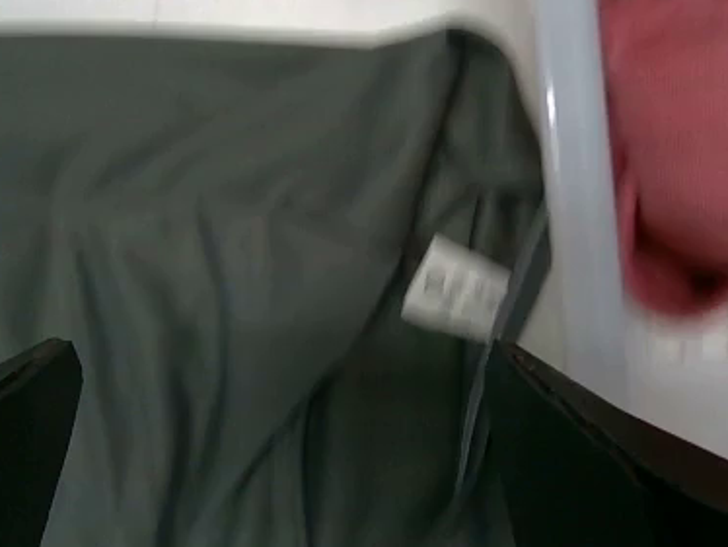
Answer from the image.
Please tell me the depth of pixel column 125, row 296 as seen from the camera.
a: 16.0 cm
b: 28.0 cm
Answer:
b
what depth is pixel column 390, row 183 at
a: 26.8 cm
b: 58.7 cm
c: 12.2 cm
d: 128.6 cm
Answer:
a
How far would I have to move to get from the small white neck label @ column 450, row 287 to pixel column 357, row 546 in a straight line?
a: 10.1 cm
b: 5.6 cm
c: 3.1 cm
d: 1.7 cm
Answer:
a
